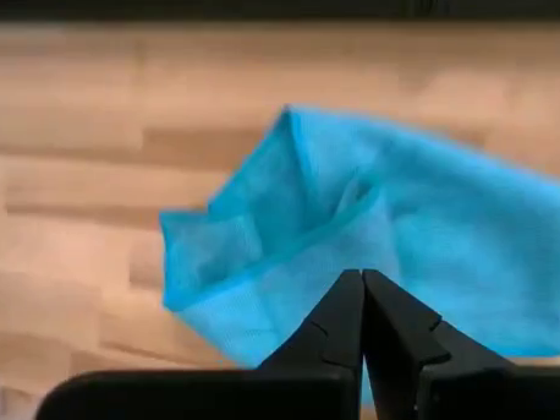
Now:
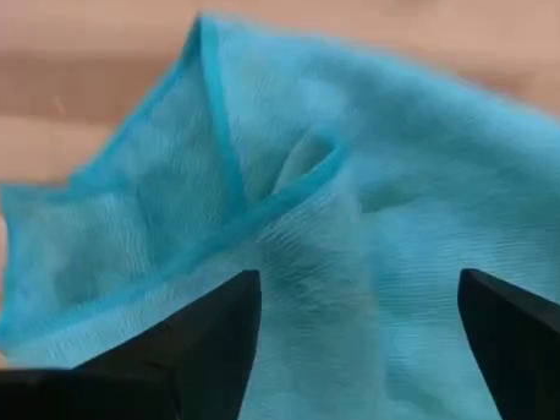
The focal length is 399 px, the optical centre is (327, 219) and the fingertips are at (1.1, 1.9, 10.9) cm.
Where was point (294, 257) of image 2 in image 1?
[352, 247]
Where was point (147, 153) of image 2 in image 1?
[255, 189]
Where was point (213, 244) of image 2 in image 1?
[302, 242]
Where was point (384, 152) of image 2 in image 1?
[401, 183]
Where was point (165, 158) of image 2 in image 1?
[267, 191]
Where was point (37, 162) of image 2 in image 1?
[183, 196]
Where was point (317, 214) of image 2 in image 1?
[366, 223]
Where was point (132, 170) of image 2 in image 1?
[247, 199]
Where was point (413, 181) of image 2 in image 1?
[418, 200]
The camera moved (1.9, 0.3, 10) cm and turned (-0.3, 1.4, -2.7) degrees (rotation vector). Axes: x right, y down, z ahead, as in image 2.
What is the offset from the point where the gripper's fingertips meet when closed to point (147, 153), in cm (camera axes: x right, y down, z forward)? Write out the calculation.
Same point in image 1: (255, 189)
Lens distortion: small
Without the rotation = (255, 189) rotated by (0.3, -1.4, 2.7) degrees = (246, 183)
Disparity in x = 246 - 147 = 99 px
Pixels from centre = 246 - 327 = -81 px
Depth = (focal length × move right - pixels from centre × move ahead) / disparity = (399 × 1.9 - (-81) × 10) / 99 = (758.1 - (-810)) / 99 = 1568.1 / 99 = 15.8 cm
Right of the camera = (x - centre x) × depth / focal length = (147 - 327) × 15.8 / 399 = -7.1 cm
Down from the camera = (y - centre y) × depth / focal length = (153 - 219) × 15.8 / 399 = -2.6 cm
Offset = (right, down, depth) - fingertips = (-7.1, -2.6, 15.8) - (1.1, 1.9, 10.9) = (-8.2, -4.5, 4.9) cm
Would the fingertips close on that exact spot? no
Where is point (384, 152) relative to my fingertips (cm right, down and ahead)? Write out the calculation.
Same point in image 1: (401, 183)
Lens distortion: small
Without the rotation = (401, 183) rotated by (0.3, -1.4, 2.7) degrees = (393, 184)
Disparity in y = 184 - 152 = 32 px
Pixels from centre = 184 - 219 = -35 px
Depth = (focal length × move down - pixels from centre × move ahead) / disparity = (399 × 0.3 - (-35) × 10) / 32 = (119.7 - (-350)) / 32 = 469.7 / 32 = 14.7 cm
Right of the camera = (x - centre x) × depth / focal length = (384 - 327) × 14.7 / 399 = 2.1 cm
Down from the camera = (y - centre y) × depth / focal length = (152 - 219) × 14.7 / 399 = -2.5 cm
Offset = (right, down, depth) - fingertips = (2.1, -2.5, 14.7) - (1.1, 1.9, 10.9) = (1.0, -4.4, 3.8) cm
Would the fingertips close on that exact spot? no
